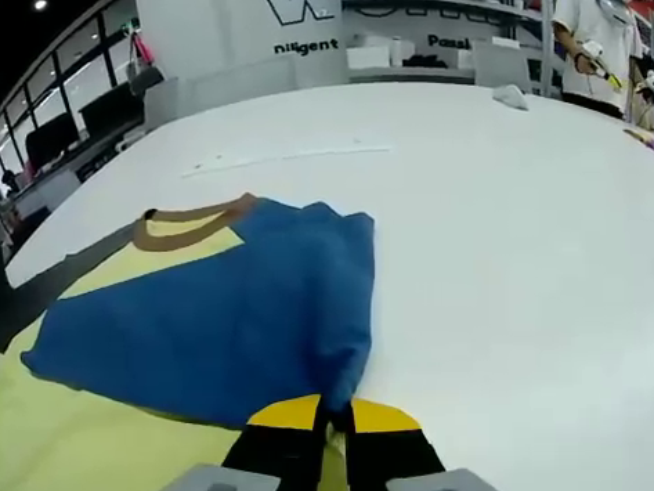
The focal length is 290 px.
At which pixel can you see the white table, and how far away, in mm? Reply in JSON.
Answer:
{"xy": [534, 238], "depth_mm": 183}

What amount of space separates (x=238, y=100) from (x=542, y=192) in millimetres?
1018

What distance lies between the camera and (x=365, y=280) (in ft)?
0.544

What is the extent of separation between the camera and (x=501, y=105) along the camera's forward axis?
0.537m

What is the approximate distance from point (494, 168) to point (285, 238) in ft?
0.790

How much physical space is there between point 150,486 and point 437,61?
7.391ft

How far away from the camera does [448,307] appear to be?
0.492 feet

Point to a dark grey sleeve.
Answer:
(15,293)

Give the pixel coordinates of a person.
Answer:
[596,24]

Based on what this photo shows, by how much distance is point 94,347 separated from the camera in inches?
5.89

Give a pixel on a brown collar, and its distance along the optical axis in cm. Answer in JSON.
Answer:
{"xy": [191, 227], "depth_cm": 24.9}

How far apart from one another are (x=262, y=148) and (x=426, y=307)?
33.6 cm

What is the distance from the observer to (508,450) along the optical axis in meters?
0.084

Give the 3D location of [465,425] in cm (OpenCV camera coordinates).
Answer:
(6.0, 7.7, 9.9)

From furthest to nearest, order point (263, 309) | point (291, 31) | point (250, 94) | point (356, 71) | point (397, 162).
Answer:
point (291, 31) > point (356, 71) > point (250, 94) > point (397, 162) > point (263, 309)

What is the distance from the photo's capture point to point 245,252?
20.3 centimetres

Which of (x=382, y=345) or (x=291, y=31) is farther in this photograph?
(x=291, y=31)

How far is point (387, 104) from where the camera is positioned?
542 millimetres

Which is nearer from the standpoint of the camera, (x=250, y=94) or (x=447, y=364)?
(x=447, y=364)

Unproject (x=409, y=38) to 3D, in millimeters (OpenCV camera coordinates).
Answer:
(693, -1780, 1953)

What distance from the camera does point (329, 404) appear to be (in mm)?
103
